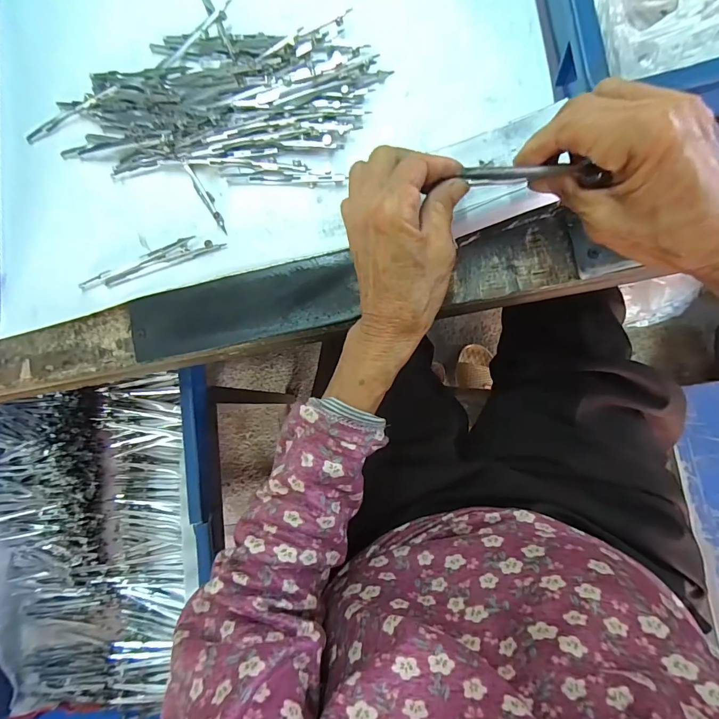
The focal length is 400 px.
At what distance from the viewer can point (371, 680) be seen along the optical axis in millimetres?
202

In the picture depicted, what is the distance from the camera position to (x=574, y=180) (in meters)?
0.22

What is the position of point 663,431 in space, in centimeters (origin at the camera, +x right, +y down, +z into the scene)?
(32.2, 7.6, 42.2)

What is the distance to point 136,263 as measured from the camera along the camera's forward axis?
13.34 inches

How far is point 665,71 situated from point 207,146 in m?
0.34

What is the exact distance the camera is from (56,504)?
469 mm

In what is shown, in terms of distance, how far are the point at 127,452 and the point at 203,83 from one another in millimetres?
404

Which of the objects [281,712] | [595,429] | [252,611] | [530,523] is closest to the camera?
[281,712]

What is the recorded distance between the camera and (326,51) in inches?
13.23

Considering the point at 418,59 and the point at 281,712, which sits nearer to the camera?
the point at 281,712

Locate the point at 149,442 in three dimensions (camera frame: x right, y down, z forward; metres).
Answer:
(-0.254, 0.101, 0.483)

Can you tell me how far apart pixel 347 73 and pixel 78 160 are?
255mm

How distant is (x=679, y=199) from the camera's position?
183 millimetres

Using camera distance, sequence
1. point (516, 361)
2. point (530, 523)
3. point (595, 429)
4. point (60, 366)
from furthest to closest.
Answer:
point (516, 361) → point (595, 429) → point (60, 366) → point (530, 523)

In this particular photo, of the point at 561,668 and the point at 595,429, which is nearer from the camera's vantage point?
the point at 561,668

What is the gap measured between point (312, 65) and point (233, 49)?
77mm

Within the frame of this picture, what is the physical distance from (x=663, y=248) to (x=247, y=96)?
32.3cm

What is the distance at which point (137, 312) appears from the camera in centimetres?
32.8

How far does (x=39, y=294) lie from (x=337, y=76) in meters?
0.32

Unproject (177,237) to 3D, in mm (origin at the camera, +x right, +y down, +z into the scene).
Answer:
(-155, -104, 341)

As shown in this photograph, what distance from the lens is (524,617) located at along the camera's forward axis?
0.24 meters

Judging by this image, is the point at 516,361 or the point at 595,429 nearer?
the point at 595,429

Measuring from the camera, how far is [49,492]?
464mm
